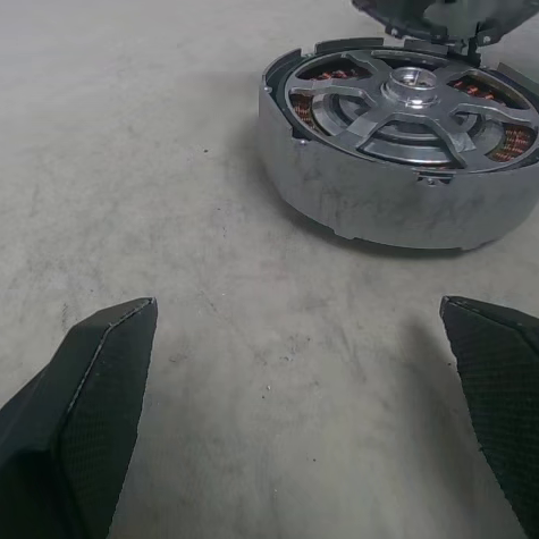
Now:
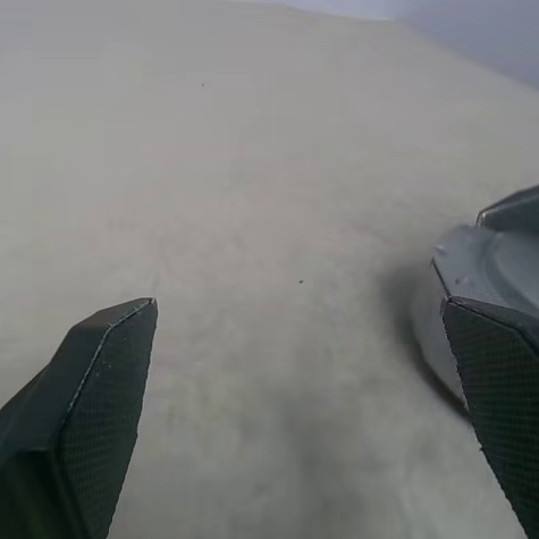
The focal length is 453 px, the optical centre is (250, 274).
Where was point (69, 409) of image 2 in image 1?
on the gripper
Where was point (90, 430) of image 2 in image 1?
on the gripper
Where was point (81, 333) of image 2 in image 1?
on the gripper
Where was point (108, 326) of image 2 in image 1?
on the gripper
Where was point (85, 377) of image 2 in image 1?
on the gripper
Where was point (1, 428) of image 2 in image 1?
on the gripper
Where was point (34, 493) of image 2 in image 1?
on the gripper
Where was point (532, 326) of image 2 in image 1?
on the gripper
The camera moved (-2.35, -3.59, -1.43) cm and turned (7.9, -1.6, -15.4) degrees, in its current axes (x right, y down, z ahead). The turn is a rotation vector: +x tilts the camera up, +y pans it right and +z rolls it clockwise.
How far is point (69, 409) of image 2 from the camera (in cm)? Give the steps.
Same point in image 1: it moves with the camera, so can't triangulate
Depth by eye ≈ 6.2 cm
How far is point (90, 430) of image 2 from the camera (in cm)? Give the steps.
Same point in image 1: it moves with the camera, so can't triangulate
Depth by eye ≈ 6.6 cm
